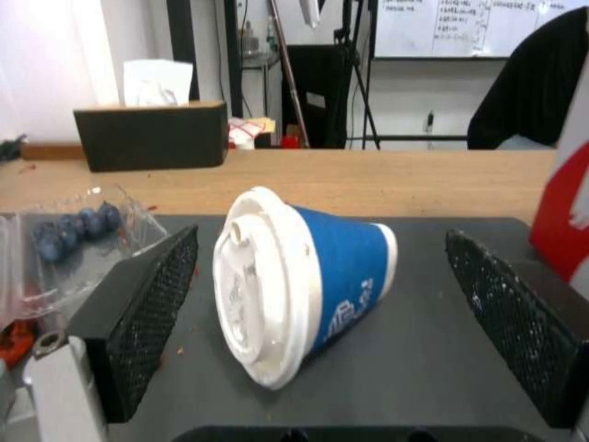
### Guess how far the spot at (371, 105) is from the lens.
248.1 cm

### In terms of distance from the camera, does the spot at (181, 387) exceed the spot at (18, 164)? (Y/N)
N

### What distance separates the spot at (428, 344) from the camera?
21.6 cm

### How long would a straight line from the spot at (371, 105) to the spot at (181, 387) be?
252.8 cm

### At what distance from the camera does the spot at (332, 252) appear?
18.3 cm

